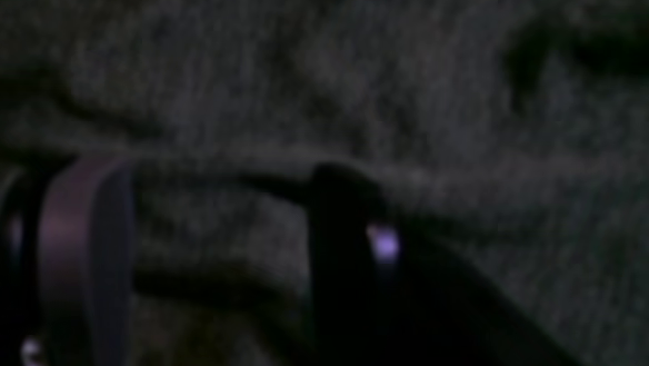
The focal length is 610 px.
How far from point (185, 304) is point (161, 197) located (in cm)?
3.0

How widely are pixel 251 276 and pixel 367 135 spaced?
49 mm

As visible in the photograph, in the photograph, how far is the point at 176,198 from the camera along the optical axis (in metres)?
0.162

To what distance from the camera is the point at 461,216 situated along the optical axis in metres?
0.159

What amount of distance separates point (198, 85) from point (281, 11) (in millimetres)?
32

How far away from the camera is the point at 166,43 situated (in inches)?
7.02

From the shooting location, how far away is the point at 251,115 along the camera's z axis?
17.3 centimetres

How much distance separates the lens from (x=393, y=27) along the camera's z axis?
179mm

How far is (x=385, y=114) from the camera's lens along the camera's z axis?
171mm

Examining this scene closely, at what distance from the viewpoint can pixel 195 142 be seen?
0.552ft

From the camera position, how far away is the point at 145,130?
0.170 meters

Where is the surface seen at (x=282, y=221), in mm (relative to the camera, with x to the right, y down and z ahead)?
(-11, 10, 160)

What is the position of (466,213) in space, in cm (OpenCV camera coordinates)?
(3.4, 0.8, 15.9)

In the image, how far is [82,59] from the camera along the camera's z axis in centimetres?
17.7

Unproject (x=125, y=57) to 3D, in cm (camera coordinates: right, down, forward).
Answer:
(-5.9, -3.7, 17.7)
